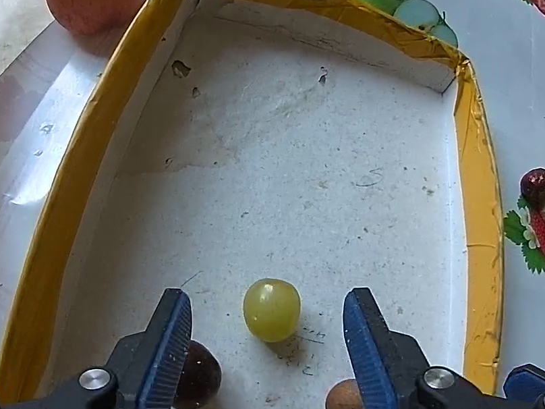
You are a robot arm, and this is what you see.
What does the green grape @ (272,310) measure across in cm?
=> I'd say 2.3 centimetres.
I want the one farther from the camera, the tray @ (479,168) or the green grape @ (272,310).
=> Farther: the tray
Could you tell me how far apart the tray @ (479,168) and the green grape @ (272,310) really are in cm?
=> roughly 13.7 centimetres
